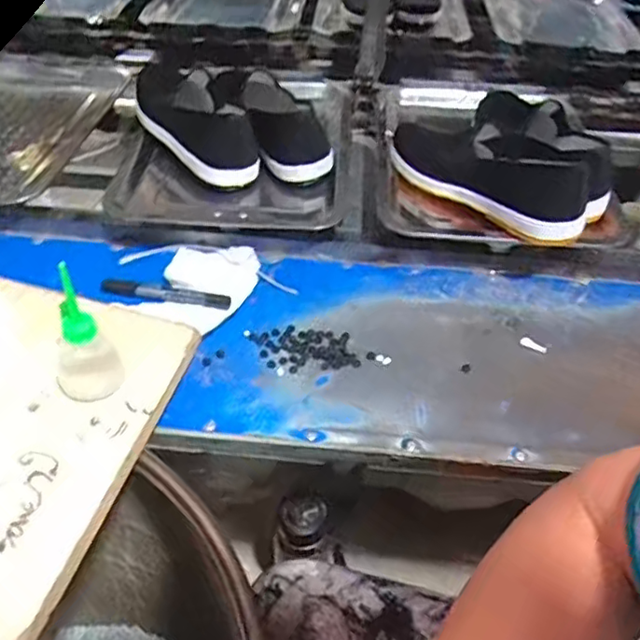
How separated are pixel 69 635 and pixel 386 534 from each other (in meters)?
0.50

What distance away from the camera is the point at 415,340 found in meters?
0.62

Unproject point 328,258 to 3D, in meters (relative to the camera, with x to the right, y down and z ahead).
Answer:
(0.010, -0.069, 0.700)

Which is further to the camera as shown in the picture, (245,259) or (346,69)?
(346,69)

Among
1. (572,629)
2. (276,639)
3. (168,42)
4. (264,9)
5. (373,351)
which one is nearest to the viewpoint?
(572,629)

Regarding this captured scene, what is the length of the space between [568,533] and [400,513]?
29.72 inches

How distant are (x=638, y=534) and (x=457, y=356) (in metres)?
0.34

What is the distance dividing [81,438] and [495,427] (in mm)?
339

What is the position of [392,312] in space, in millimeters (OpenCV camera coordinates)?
(75, -8, 641)

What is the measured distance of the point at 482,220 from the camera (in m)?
0.67

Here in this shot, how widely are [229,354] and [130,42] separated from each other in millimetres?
749

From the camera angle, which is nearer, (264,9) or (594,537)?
(594,537)

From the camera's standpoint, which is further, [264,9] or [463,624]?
[264,9]

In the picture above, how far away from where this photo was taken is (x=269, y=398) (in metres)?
0.55

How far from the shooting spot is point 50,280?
669mm

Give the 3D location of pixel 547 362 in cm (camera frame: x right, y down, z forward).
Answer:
(22.3, 4.2, 60.4)

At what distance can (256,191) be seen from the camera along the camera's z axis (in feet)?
2.42

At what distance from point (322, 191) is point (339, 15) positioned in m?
0.64

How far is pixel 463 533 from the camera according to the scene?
39.19 inches

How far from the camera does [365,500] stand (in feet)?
3.37

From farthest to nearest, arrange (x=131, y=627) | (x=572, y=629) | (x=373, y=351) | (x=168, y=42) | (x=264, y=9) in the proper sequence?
(x=264, y=9), (x=168, y=42), (x=131, y=627), (x=373, y=351), (x=572, y=629)

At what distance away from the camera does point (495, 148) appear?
0.71 metres

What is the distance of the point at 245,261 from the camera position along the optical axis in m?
0.67
